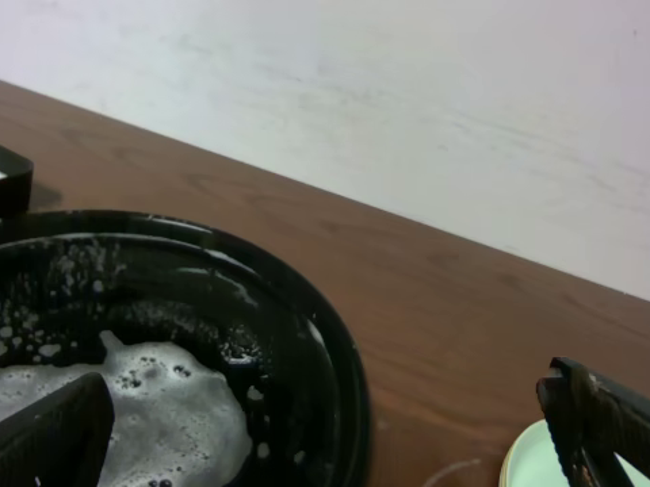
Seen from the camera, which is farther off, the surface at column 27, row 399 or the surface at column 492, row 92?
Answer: the surface at column 492, row 92
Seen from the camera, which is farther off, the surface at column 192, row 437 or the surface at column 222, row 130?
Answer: the surface at column 222, row 130
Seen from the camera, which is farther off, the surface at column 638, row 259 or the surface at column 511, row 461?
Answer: the surface at column 638, row 259
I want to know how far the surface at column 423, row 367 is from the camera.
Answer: 36.8 cm
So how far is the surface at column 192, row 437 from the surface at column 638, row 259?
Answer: 57.1 cm
